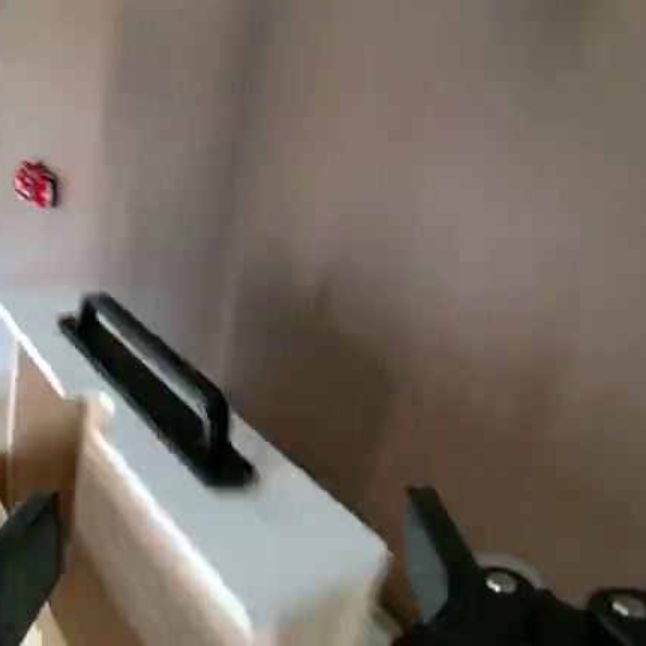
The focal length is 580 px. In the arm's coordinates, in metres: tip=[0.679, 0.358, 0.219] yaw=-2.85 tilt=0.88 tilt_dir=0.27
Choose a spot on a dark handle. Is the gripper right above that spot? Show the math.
Dark handle: pixel (155, 385)
Spot straight below the gripper: (581, 367)
Gap right in the image: about -0.162 m
Gap up in the image: about -0.014 m
Image right, in the arm's axes = (cos(yaw), sin(yaw)) = (cos(-2.85), sin(-2.85)) = (-0.958, -0.287)
Image up, in the arm's axes = (-sin(yaw), cos(yaw)) = (0.287, -0.958)
Move = gap right * image right + gap up * image up = -0.162 * (-0.958, -0.287) + (-0.014) * (0.287, -0.958) = (0.151, 0.060) m
New position = tip + move = (0.679, 0.358) + (0.151, 0.060) = (0.830, 0.418) m
Distance to move = sqrt(0.151^2 + 0.060^2) = 0.162 m
Lined up (within 0.02 m)? 0.162 >= 0.02, so no
